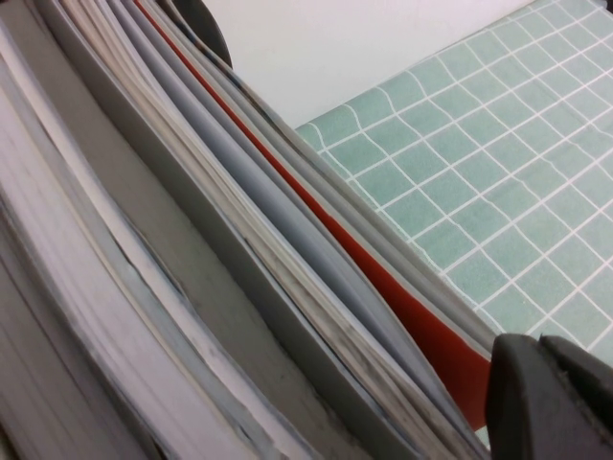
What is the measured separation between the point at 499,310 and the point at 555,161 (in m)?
0.210

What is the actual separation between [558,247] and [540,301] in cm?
7.0

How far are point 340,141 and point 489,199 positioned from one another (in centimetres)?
15.9

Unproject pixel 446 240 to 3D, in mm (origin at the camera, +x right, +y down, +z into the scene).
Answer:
(128, 4, 536)

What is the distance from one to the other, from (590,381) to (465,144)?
21.57 inches

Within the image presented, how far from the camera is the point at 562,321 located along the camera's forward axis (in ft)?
1.681

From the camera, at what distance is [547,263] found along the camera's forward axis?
0.546 meters

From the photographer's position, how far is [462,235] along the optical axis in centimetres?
54.3

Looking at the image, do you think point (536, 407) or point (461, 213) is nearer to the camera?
point (536, 407)

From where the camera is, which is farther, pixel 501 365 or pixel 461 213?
pixel 461 213

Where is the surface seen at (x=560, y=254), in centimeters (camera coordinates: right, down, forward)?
(24.0, 1.8, 55.6)

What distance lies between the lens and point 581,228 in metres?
0.580

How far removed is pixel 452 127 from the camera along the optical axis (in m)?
0.625

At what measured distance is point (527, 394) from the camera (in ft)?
0.300

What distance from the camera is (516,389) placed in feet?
0.314

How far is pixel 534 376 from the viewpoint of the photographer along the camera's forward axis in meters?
0.096

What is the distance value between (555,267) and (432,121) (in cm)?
19.7

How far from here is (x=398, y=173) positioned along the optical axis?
0.574 meters

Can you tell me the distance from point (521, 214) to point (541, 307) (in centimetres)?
10.2

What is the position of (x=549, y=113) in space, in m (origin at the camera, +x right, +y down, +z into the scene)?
(0.275, -0.139, 0.666)

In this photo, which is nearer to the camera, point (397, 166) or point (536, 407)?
point (536, 407)
